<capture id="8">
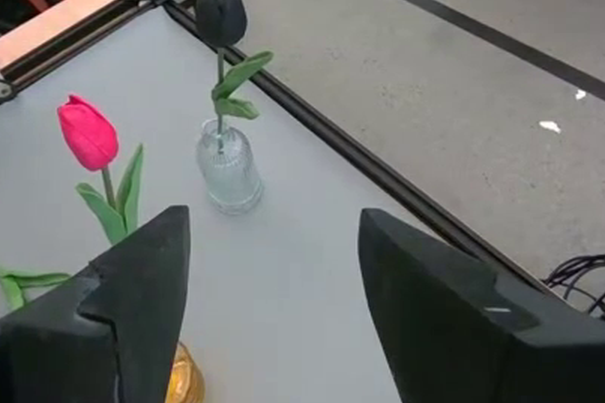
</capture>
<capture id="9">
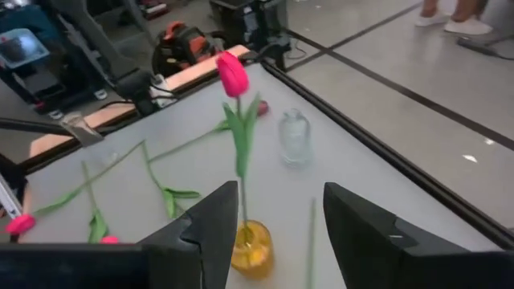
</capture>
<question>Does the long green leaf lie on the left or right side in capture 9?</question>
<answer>Left.</answer>
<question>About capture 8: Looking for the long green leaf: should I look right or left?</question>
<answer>Left.</answer>
